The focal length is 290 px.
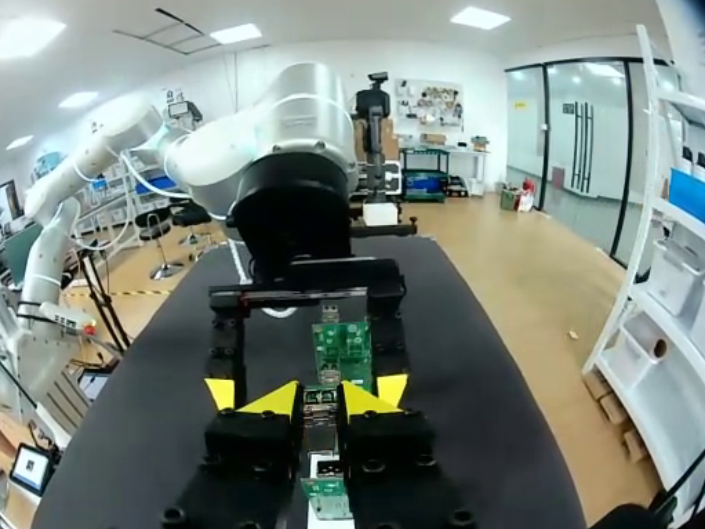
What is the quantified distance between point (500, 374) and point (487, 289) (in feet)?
5.637

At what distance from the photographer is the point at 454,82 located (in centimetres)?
363.6

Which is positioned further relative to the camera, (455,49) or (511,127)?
(511,127)

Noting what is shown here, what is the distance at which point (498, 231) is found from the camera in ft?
9.398

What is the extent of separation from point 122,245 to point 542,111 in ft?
20.066

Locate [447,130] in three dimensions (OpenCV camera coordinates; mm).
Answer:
(1477, -2051, 3970)

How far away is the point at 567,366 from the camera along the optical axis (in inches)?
47.04

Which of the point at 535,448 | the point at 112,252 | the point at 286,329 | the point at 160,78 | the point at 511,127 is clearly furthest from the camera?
the point at 511,127

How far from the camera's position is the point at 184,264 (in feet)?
8.238

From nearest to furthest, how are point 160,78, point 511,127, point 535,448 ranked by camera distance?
point 535,448 < point 160,78 < point 511,127

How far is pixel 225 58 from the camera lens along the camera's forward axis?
316.7 cm

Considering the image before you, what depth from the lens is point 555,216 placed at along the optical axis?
340.8cm

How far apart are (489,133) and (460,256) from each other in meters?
2.934

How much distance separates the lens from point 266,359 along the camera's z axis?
0.423 m

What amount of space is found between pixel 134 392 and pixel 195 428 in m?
0.146

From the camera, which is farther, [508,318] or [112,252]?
[112,252]

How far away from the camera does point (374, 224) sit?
2.202 meters

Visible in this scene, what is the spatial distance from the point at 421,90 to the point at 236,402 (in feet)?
14.953

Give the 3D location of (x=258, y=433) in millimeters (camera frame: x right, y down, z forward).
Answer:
(-27, 49, 71)

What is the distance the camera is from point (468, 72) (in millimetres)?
3574

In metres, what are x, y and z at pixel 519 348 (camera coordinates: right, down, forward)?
(0.937, 0.451, 1.383)

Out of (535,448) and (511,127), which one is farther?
(511,127)

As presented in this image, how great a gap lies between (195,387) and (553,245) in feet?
10.705
